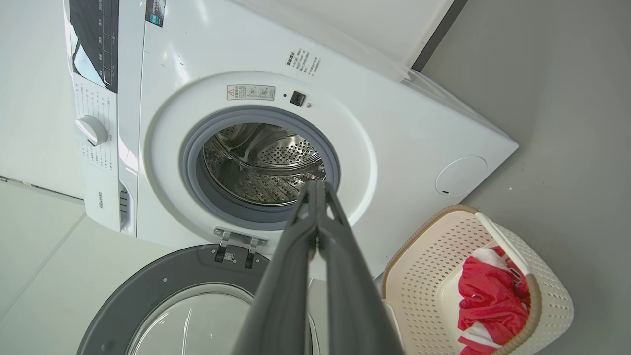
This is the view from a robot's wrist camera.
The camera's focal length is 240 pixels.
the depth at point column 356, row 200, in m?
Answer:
0.579 m
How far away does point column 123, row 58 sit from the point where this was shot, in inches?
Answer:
14.5 in
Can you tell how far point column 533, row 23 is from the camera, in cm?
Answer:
56.0 cm
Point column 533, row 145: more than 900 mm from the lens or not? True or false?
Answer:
false
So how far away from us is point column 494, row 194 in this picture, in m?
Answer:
0.537 m
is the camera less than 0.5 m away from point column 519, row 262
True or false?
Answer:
true
